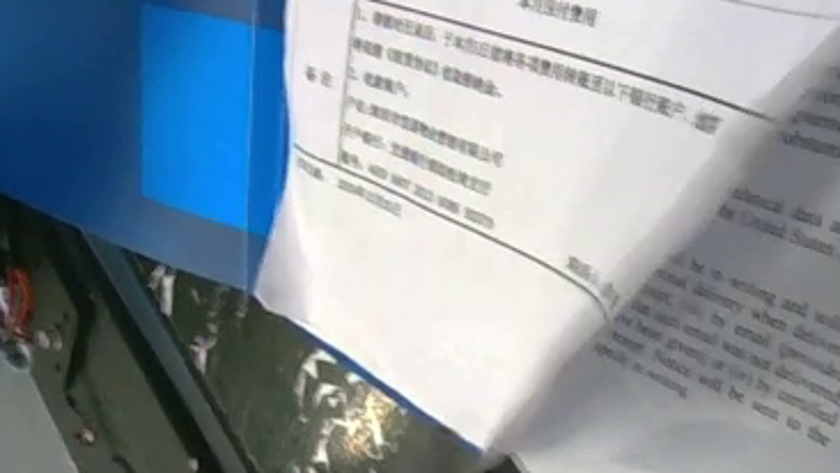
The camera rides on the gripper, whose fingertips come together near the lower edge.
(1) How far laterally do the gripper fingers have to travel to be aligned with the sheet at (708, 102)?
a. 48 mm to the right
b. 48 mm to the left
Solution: a.
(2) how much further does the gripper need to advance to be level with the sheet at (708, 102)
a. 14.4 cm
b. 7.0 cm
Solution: b.
